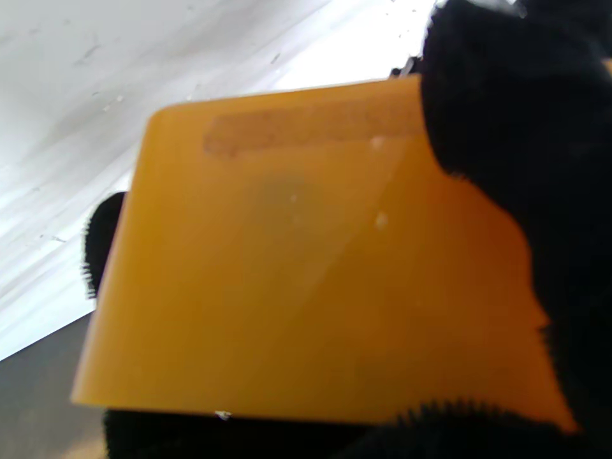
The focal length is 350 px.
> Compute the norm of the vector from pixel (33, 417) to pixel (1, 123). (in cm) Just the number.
36.0
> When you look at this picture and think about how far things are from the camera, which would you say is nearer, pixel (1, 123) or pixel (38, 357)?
pixel (1, 123)
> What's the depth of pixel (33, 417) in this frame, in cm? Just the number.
40.9
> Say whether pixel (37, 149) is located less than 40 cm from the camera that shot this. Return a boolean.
True
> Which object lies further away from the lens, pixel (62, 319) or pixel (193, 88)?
pixel (62, 319)
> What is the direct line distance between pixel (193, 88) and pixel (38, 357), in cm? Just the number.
38.6
